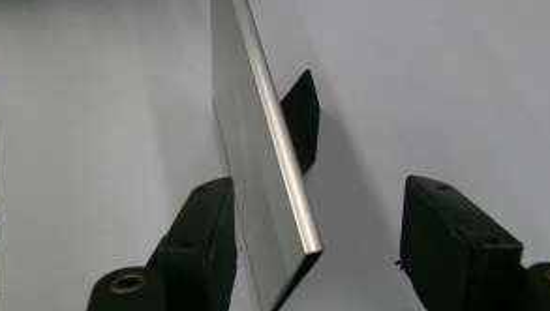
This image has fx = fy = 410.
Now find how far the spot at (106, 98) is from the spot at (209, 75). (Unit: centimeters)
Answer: 8.5 cm
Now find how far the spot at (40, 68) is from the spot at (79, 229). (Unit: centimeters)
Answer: 15.7 cm
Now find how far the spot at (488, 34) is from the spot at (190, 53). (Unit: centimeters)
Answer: 24.5 cm
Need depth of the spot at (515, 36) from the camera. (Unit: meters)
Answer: 0.330 m
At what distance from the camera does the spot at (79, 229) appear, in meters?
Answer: 0.284 m
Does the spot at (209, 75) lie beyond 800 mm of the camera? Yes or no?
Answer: no
